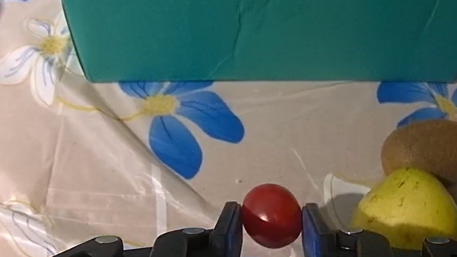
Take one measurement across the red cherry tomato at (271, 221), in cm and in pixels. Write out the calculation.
True size ≈ 2.3 cm
Opposite edges: (271, 183), (271, 248)
Apparent size = 248 - 183 = 65 px
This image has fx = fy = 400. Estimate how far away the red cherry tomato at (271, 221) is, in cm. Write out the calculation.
Depth = focal length × true size / apparent size = 400 × 2.3 / 65 = 14.2 cm
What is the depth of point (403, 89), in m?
0.287
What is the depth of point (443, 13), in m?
0.236
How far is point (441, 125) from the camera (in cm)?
22.6
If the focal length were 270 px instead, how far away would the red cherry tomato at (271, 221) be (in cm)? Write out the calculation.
Depth = focal length × true size / apparent size = 270 × 2.3 / 65 = 9.6 cm
